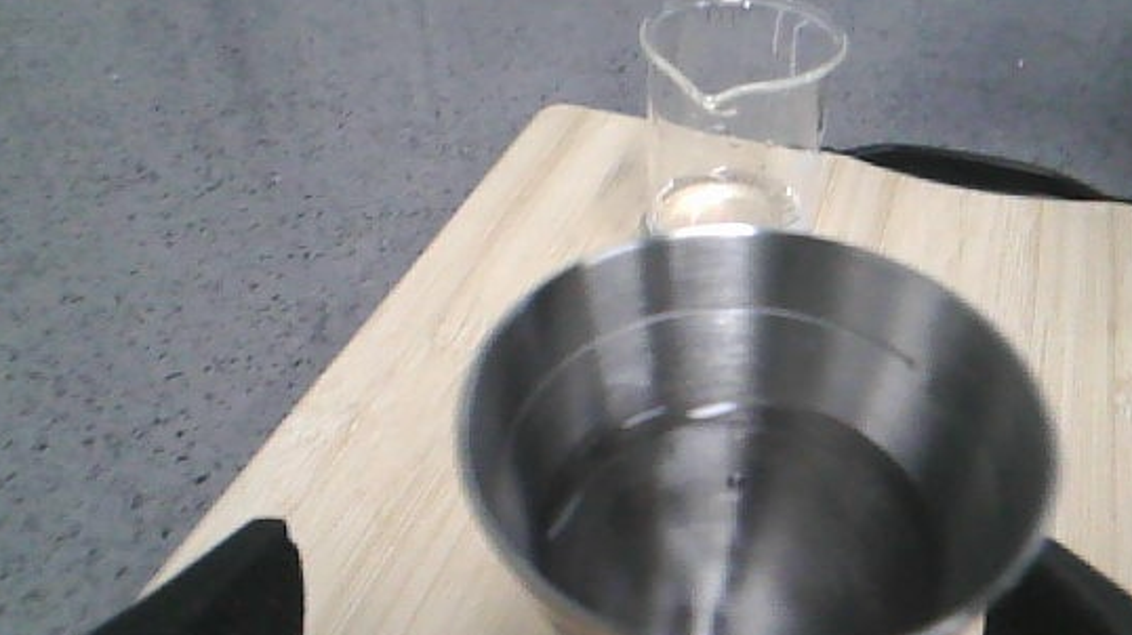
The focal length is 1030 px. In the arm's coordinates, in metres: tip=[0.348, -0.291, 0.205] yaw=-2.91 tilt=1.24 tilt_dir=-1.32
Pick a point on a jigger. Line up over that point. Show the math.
Jigger: pixel (758, 457)
Spot straight below the gripper: (649, 599)
Offset right in the image ~ 0.011 m
Offset up in the image ~ 0.005 m
Image right, in the arm's axes = (cos(yaw), sin(yaw)) = (cos(-2.91), sin(-2.91)) = (-0.973, -0.230)
Image up, in the arm's axes = (-sin(yaw), cos(yaw)) = (0.230, -0.973)
Move = offset right * image right + offset up * image up = 0.011 * (-0.973, -0.230) + 0.005 * (0.230, -0.973) = (-0.010, -0.007) m
Target = tip + move = (0.348, -0.291) + (-0.010, -0.007) = (0.338, -0.298) m
Length of the move = sqrt((-0.010)**2 + (-0.007)**2) = 0.012 m
Already lined up (within 0.02 m)? 0.012 < 0.02, so yes
